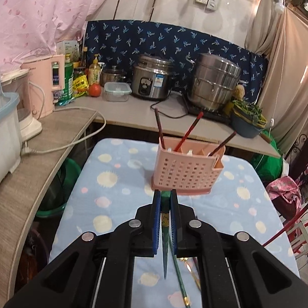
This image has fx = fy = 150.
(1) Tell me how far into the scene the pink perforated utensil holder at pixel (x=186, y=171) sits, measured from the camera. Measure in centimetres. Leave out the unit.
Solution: 38.3
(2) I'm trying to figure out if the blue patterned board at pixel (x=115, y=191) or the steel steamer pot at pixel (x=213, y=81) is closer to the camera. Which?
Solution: blue patterned board
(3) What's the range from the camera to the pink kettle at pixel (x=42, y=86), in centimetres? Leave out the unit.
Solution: 43.7
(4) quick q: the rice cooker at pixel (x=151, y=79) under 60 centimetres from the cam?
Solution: no
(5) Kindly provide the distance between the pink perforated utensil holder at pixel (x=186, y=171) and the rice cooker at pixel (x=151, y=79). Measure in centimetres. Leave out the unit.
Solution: 62.3
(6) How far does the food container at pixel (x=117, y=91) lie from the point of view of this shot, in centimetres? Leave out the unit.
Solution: 74.1
